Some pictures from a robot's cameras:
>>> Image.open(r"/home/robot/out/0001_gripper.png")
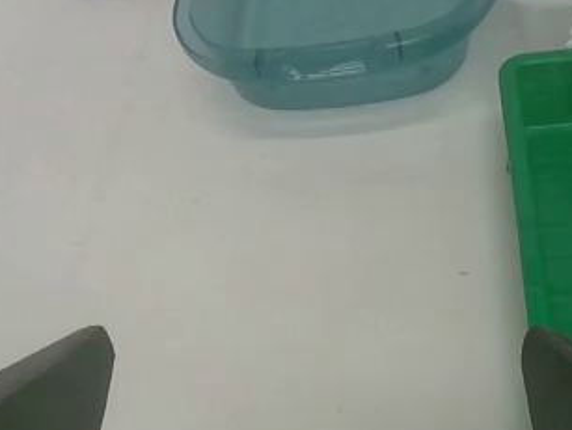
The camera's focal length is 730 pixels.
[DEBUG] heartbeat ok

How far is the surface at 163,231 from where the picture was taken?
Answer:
roughly 56.9 centimetres
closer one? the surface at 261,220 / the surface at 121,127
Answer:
the surface at 261,220
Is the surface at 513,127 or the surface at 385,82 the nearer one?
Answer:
the surface at 513,127
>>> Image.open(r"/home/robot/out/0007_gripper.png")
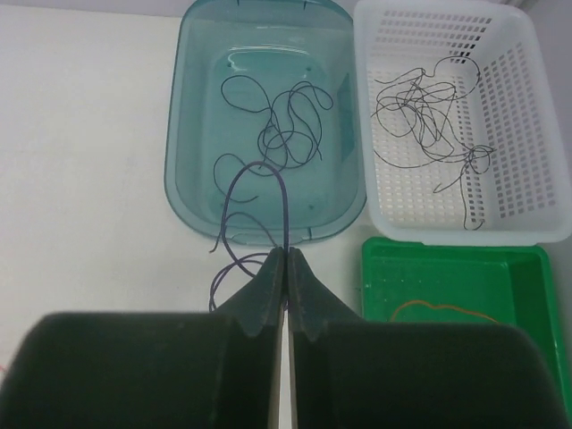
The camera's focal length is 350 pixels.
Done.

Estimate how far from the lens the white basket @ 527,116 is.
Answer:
roughly 49.0 centimetres
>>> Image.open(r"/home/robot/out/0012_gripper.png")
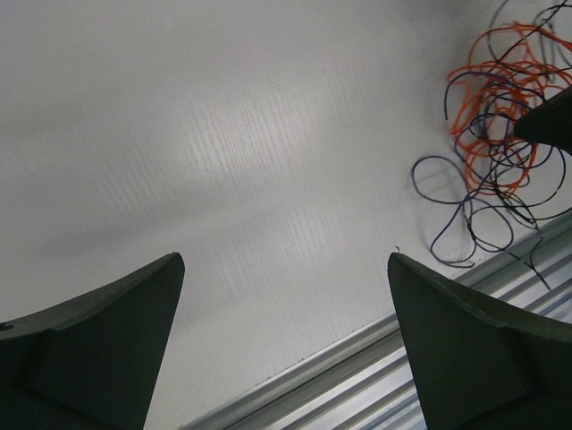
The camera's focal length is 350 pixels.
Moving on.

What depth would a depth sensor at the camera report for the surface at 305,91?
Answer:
roughly 25.1 centimetres
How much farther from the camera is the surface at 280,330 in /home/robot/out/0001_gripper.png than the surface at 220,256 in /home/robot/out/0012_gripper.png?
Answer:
23.6 centimetres
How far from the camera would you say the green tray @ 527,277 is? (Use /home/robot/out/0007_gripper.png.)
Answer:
roughly 47.3 centimetres
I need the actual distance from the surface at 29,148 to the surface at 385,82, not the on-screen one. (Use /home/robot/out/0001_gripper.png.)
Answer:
roughly 32.7 centimetres
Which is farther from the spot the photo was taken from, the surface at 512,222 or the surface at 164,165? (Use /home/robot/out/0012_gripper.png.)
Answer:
the surface at 512,222
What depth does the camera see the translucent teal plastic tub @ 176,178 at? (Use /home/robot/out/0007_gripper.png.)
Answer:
roughly 42.1 centimetres
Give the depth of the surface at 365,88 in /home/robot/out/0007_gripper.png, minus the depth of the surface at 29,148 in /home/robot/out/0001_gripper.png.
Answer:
-21.3 centimetres
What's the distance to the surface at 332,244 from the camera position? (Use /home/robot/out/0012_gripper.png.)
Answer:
roughly 28.0 centimetres
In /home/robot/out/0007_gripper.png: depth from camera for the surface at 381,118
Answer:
roughly 54.6 centimetres
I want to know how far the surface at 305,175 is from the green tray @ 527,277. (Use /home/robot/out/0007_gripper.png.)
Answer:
roughly 33.8 centimetres
